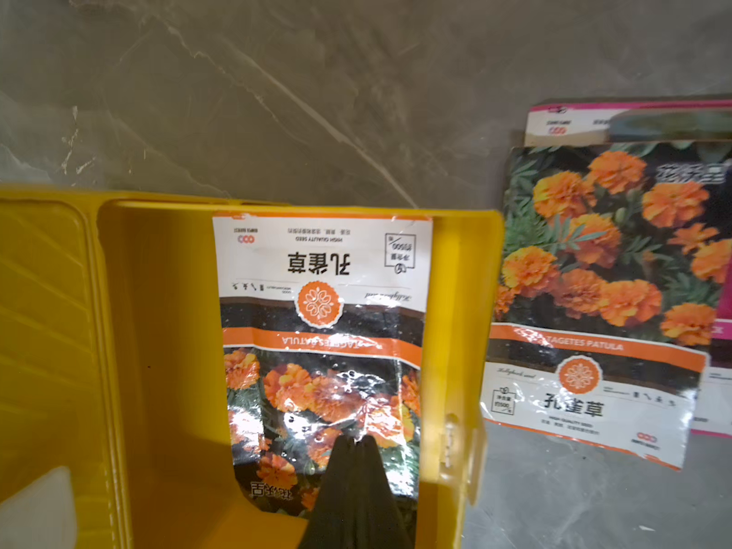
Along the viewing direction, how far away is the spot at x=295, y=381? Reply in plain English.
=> Approximately 16.9 cm.
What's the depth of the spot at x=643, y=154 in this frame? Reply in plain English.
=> Close to 18.1 cm.
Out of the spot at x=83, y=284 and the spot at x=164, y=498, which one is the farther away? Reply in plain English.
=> That would be the spot at x=164, y=498.
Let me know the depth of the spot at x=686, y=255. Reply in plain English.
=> Somewhere near 18.4 cm.
